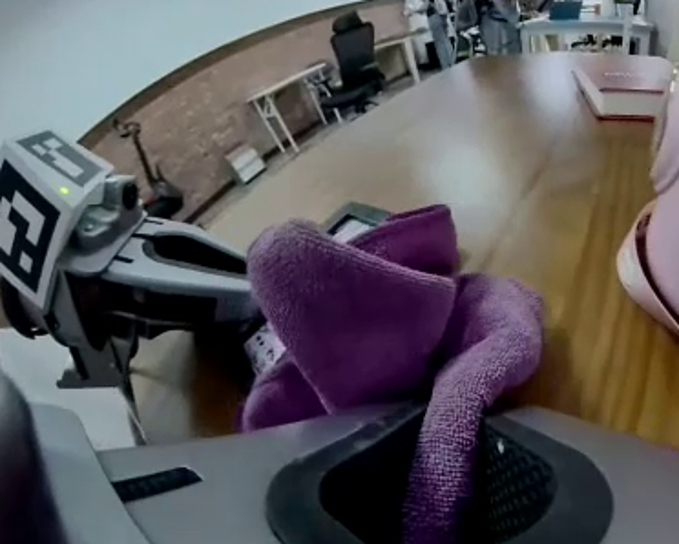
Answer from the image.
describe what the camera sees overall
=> A purple cloth is bunched up in the middle of the view, right by the gripper, with another grey gripper-like device carrying black and white markers on the left. A pink object and a book-like item with a pinkish cover are on the right. Behind them are a brick wall, an office chair, white desks and some people.
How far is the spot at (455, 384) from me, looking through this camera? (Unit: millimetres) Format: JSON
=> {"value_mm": 81}
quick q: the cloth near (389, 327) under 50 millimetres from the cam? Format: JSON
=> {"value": false}
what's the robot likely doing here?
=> It looks like it's handling a purple cloth, maybe folding it or wiping with it.
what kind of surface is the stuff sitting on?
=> A brown wooden tabletop with visible grain.
